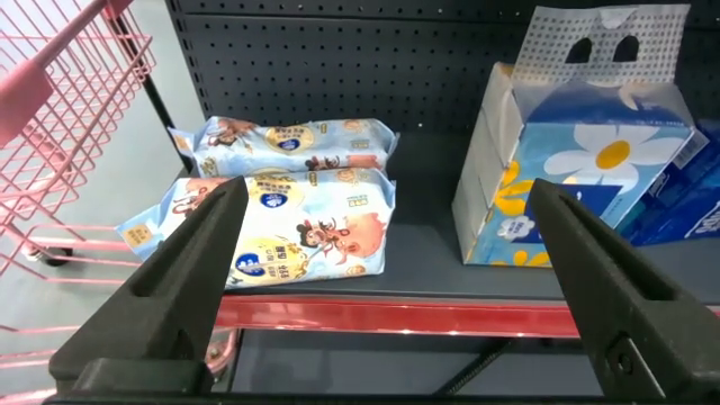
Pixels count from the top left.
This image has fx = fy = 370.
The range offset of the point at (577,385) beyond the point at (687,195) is 34 cm.
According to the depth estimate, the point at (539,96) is 31 cm from the camera.
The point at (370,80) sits 54 cm from the camera.
